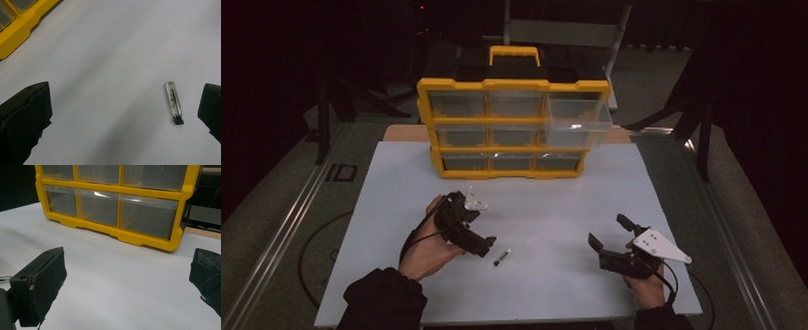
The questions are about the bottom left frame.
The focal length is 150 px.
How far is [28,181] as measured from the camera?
0.677 metres

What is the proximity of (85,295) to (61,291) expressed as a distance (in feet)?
0.119

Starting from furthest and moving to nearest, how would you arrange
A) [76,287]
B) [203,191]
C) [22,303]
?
1. [203,191]
2. [76,287]
3. [22,303]

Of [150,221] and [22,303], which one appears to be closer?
[22,303]

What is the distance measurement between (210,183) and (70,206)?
1.581 m

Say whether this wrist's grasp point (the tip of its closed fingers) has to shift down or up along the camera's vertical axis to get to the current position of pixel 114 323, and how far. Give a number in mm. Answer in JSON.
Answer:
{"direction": "down", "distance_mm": 85}

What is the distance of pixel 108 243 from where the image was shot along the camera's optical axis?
0.344 m

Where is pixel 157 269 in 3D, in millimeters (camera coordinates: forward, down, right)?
(264, 40, 82)

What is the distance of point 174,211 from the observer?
0.885 ft

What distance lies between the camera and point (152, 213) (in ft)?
0.970

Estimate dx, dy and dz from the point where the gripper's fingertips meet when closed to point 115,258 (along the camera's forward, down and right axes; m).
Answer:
(0.183, 0.015, 0.000)

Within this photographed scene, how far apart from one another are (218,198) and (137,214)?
1.584m

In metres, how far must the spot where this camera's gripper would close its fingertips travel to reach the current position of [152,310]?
0.120

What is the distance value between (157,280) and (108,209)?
19.6cm

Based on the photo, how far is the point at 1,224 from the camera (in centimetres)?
44.1

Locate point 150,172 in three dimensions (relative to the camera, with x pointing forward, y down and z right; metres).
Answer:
(0.266, -0.136, 0.072)

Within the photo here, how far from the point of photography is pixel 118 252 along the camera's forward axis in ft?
1.023

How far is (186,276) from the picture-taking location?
0.248m

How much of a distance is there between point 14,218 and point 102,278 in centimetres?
40.8

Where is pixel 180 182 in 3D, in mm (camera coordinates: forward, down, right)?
(249, -110, 117)

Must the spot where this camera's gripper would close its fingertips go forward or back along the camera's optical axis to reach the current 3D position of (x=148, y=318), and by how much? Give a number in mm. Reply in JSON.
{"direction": "forward", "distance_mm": 72}

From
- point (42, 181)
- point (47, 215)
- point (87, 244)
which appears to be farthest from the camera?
point (47, 215)

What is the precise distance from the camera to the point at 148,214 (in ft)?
0.989

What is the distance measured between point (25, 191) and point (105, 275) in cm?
63.7

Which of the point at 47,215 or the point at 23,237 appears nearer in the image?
the point at 23,237

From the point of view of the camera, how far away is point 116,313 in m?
0.191
